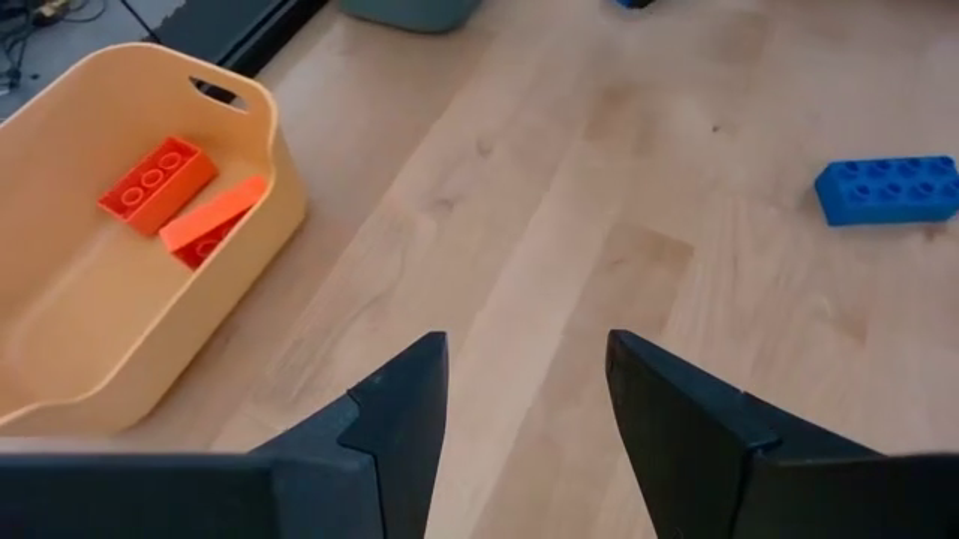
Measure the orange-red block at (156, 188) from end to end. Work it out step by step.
Actual span ~ 6.3 cm
Edges: (123, 219), (199, 149)
Span in pixels = sqrt((199 - 123)**2 + (219 - 149)**2) = 103 px
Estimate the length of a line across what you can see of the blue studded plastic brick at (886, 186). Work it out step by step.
Actual span ~ 3.5 cm
Edges: (886, 158), (888, 223)
Span in pixels = sqrt((888 - 886)**2 + (223 - 158)**2) = 65 px
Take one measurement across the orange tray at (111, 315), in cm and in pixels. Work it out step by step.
Actual span ~ 20.4 cm
Edges: (152, 45), (152, 406)
Span in pixels = 406 - 45 = 361 px
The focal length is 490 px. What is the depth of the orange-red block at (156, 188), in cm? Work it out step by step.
Depth = focal length * actual span / span in pixels = 490 * 6.3 / 103 = 30.0 cm
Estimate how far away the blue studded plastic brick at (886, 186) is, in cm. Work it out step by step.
Depth = focal length * actual span / span in pixels = 490 * 3.5 / 65 = 26.4 cm
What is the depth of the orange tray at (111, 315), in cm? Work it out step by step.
Depth = focal length * actual span / span in pixels = 490 * 20.4 / 361 = 27.7 cm
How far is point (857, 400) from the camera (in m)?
0.230
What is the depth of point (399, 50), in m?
0.377
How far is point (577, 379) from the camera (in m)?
0.247
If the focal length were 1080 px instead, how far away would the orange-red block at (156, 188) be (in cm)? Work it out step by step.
Depth = focal length * actual span / span in pixels = 1080 * 6.3 / 103 = 66.1 cm
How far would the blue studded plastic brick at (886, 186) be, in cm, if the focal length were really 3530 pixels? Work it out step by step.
Depth = focal length * actual span / span in pixels = 3530 * 3.5 / 65 = 190.1 cm
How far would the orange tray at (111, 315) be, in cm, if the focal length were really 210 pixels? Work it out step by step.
Depth = focal length * actual span / span in pixels = 210 * 20.4 / 361 = 11.9 cm
